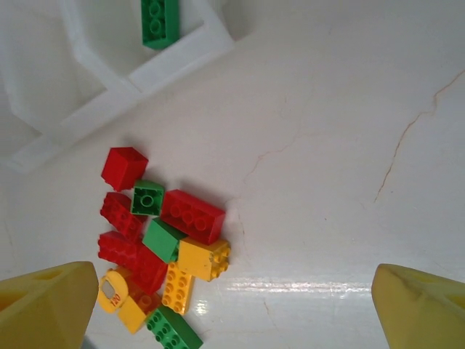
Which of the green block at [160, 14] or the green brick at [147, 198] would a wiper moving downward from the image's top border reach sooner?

the green block

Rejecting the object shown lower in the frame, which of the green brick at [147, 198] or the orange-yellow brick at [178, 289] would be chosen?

the green brick

